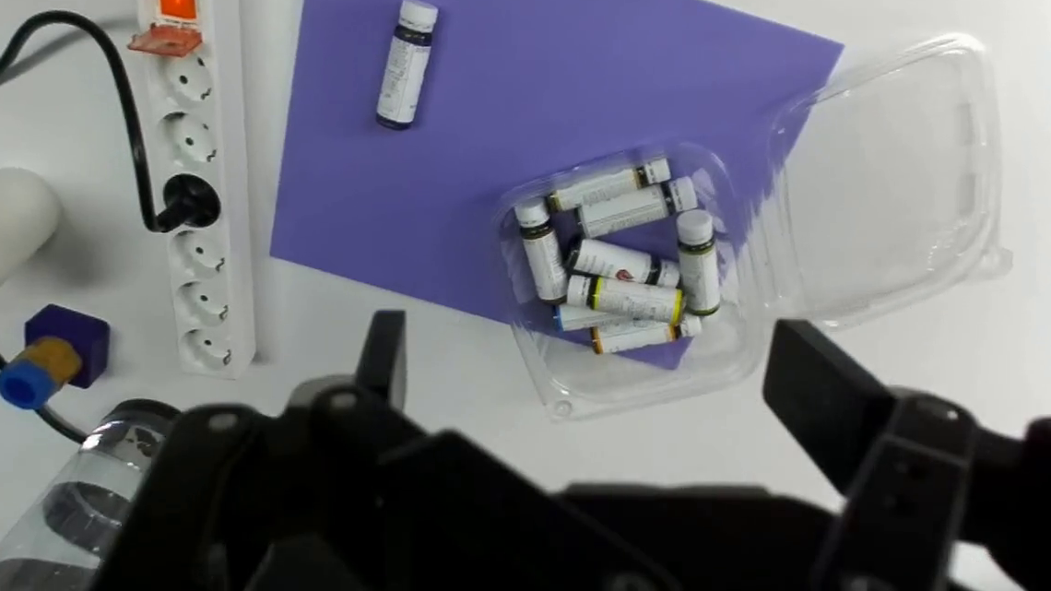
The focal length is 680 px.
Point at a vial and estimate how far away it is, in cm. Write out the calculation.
Pixel: (418, 13)
Opposite edges: (391, 128), (421, 2)
Size in pixels = √((421 - 391)² + (128 - 2)²) = 130 px
True size ≈ 8.0 cm
Depth = focal length × true size / size in pixels = 680 × 8.0 / 130 = 41.8 cm
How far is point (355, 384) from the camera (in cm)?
12.0
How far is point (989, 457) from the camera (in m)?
0.112
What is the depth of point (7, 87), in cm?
47.8
